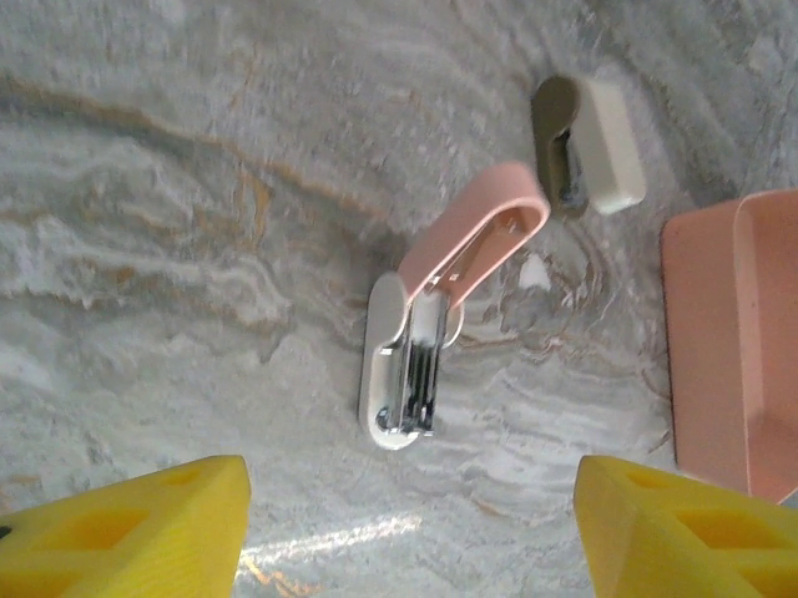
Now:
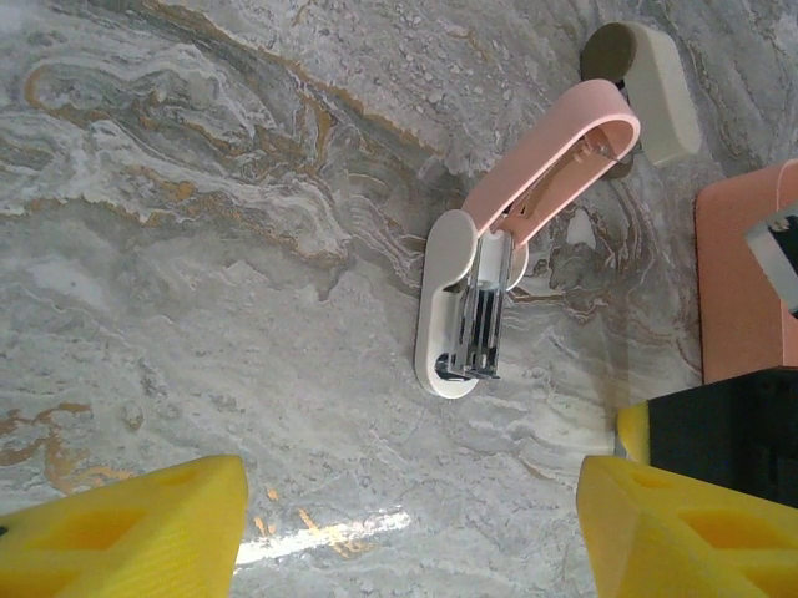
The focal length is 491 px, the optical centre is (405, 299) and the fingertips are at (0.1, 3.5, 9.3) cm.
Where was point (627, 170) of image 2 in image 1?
[582, 211]
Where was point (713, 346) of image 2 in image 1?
[681, 376]
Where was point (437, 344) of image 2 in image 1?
[377, 399]
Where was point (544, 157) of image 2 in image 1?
[461, 233]
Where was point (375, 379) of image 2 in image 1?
[320, 433]
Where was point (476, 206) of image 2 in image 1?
[409, 271]
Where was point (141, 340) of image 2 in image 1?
[87, 414]
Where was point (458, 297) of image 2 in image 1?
[397, 354]
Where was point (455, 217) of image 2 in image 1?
[390, 281]
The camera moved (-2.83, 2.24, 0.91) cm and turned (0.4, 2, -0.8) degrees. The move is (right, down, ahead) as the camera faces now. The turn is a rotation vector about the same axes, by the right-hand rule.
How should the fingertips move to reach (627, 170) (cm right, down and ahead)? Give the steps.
Match in image 1: (582, 211)
Lens distortion: small
With the camera's turn undone = (582, 211) rotated by (-0.4, -2, 0.8) degrees = (564, 218)
Shift in x = 564 - 627 = -63 px
Pixels from centre = 564 - 405 = 159 px
Depth = (focal length · move right - pixels from centre · move ahead) / shift = (491 · (-2.83) - 159 · 0.91) / (-63) = (-1389.53 - 144.69) / (-63) = -1534.22 / (-63) = 24.4 cm
Right of the camera ≈ 11.2 cm
Down from the camera ≈ -6.5 cm
From the fingertips = (right, down, depth) - fingertips = (11.2, -6.5, 24.4) - (0.1, 3.5, 9.3) = (11.1, -10.0, 15.1) cm
If I closed now, would that point be between the fingertips? no
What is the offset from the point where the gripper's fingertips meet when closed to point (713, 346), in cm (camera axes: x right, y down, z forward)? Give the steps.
Match in image 1: (681, 376)
Lens distortion: small
With the camera's turn undone = (681, 376) rotated by (-0.4, -2, 0.8) degrees = (658, 382)
Shift in x = 658 - 713 = -55 px
Pixels from centre = 658 - 405 = 253 px
Depth = (focal length · move right - pixels from centre · move ahead) / shift = (491 · (-2.83) - 253 · 0.91) / (-55) = (-1389.53 - 230.23) / (-55) = -1619.76 / (-55) = 29.5 cm
Right of the camera ≈ 18.8 cm
Down from the camera ≈ 2.9 cm
From the fingertips = (right, down, depth) - fingertips = (18.8, 2.9, 29.5) - (0.1, 3.5, 9.3) = (18.7, -0.6, 20.2) cm
If I closed now, would that point be between the fingertips? no
